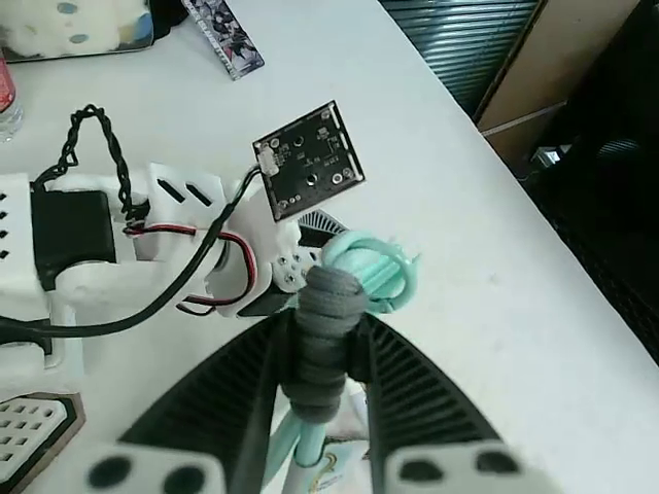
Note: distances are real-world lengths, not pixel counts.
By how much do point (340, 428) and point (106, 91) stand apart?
392 mm

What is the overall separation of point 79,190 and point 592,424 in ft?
1.518

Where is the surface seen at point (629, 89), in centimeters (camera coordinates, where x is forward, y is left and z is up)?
(55.6, -34.7, 19.0)

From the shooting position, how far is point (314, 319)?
127mm

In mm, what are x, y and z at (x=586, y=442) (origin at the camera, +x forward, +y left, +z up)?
(427, -226, -179)

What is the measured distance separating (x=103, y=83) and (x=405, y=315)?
37.8 cm

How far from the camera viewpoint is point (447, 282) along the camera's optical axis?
0.470 metres

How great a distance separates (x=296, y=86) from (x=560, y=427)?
451 mm

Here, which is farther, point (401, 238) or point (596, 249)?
point (596, 249)

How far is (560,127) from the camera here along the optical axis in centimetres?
154.5

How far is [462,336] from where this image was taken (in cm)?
44.5

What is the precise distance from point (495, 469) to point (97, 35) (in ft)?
1.703

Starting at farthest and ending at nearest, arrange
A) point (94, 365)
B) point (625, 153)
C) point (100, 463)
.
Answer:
point (625, 153), point (94, 365), point (100, 463)

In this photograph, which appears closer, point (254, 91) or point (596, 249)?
point (254, 91)

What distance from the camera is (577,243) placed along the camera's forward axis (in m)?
0.709

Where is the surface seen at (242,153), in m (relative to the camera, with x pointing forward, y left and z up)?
(0.477, 0.100, 0.096)

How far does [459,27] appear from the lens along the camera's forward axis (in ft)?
3.389

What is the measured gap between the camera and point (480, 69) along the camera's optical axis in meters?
1.169

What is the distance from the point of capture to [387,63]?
24.19 inches

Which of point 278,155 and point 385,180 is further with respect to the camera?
point 385,180

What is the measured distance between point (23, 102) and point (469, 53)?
0.964m

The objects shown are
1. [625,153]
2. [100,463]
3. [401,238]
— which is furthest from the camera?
[625,153]

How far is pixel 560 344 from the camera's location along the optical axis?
1.549 feet
